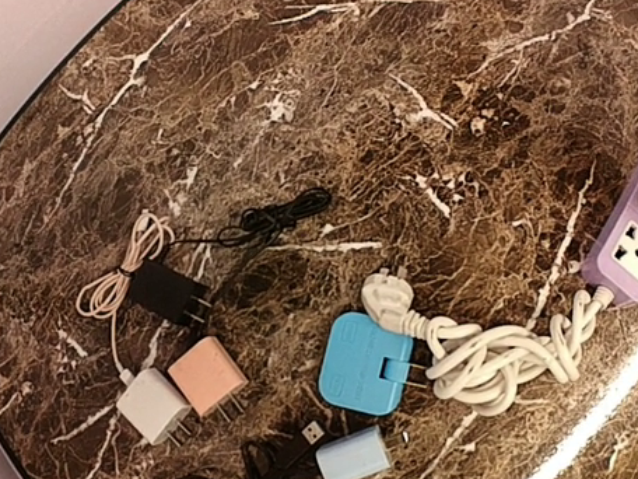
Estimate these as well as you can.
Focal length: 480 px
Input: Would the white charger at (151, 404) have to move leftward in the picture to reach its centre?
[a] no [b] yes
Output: a
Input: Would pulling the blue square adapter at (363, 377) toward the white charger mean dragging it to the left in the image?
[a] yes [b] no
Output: a
